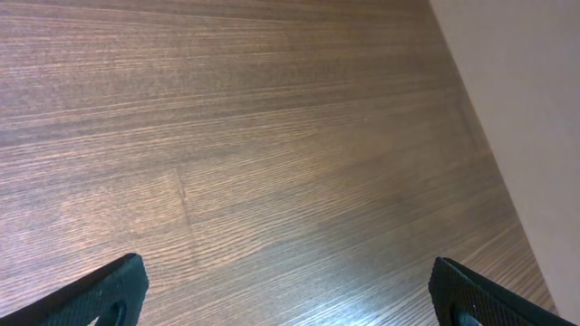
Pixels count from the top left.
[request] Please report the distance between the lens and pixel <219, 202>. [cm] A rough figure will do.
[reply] 29 cm
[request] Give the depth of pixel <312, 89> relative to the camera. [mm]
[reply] 368 mm
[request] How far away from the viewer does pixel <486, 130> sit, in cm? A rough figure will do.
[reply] 50 cm
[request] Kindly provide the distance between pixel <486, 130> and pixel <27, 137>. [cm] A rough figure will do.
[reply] 61 cm
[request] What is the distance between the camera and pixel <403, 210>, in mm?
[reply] 382 mm
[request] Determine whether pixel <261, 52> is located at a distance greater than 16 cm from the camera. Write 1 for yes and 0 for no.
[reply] 1
